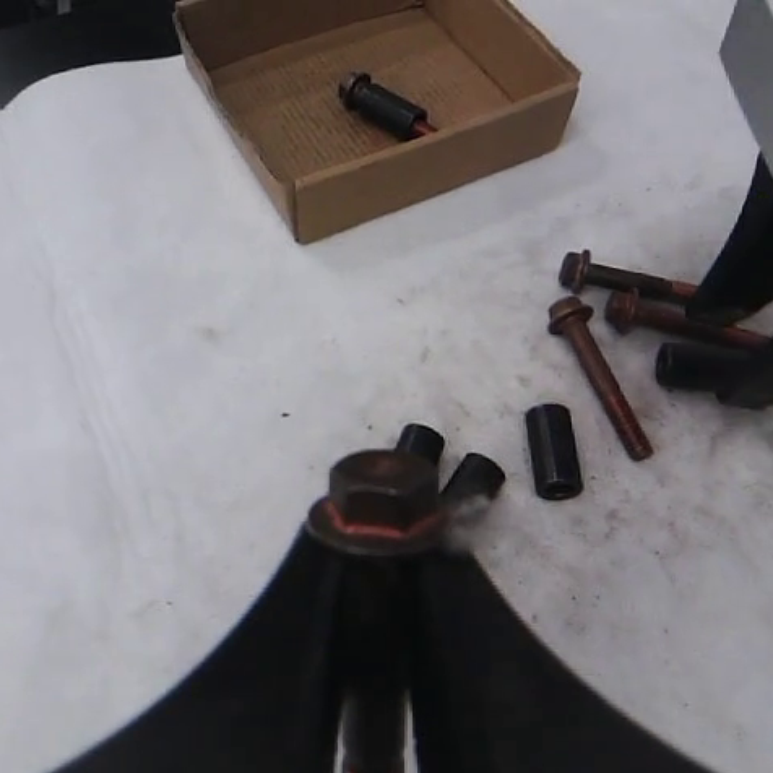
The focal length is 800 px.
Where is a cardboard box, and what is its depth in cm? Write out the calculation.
Location: (411, 163)
Edges: (224, 122), (567, 122)
Size in pixels = 567 - 224 = 343 px
Physical size ≈ 16.9 cm
Distance = focal length * physical size / size in pixels = 800 * 16.9 / 343 = 39.4 cm
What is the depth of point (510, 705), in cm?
7.1
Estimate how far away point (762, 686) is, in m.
0.271
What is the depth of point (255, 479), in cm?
31.3
